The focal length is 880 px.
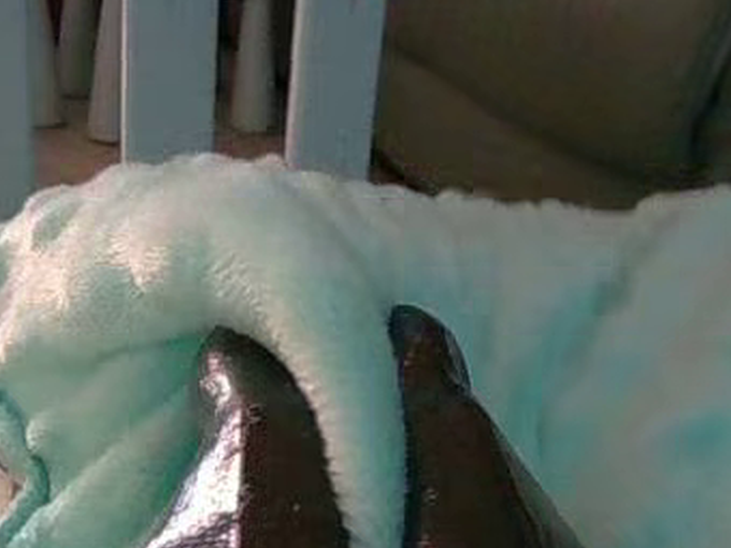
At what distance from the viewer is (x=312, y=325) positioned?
7.6 centimetres

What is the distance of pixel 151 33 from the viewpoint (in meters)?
0.42

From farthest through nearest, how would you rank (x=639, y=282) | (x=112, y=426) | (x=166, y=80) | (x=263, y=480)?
1. (x=166, y=80)
2. (x=639, y=282)
3. (x=112, y=426)
4. (x=263, y=480)

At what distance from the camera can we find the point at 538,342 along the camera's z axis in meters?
0.12

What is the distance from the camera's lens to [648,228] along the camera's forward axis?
0.527 feet

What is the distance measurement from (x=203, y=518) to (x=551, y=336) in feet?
0.24

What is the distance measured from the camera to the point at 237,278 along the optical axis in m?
0.09

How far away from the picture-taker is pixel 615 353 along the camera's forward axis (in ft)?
0.41

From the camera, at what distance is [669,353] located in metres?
0.12

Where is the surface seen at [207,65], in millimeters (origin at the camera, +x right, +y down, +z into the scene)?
(-80, -105, 439)

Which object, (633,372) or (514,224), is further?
(514,224)

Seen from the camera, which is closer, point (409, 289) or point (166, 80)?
point (409, 289)

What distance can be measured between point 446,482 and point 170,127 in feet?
1.31

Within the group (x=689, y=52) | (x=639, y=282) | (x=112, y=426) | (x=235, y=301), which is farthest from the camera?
(x=689, y=52)

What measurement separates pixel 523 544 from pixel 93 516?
0.06 meters

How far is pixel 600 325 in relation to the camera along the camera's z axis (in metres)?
0.13

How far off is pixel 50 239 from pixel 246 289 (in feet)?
0.18

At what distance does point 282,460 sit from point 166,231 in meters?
0.04

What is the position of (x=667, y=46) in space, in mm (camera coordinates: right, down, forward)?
(288, -218, 877)

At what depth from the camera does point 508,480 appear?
6.6 cm

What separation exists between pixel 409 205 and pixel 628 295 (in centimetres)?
3.7

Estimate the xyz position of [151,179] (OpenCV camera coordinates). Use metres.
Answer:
(-0.029, -0.013, 0.116)

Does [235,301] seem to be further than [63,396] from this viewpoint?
No
